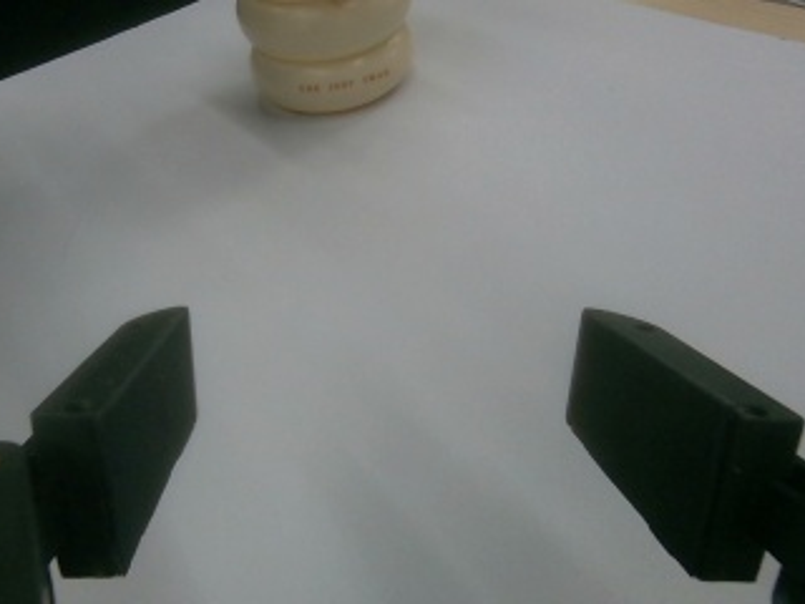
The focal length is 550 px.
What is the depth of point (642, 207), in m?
0.243
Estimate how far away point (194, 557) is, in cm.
17.0
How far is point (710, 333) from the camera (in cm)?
19.6
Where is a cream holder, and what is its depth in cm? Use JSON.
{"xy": [333, 49], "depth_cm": 29.7}
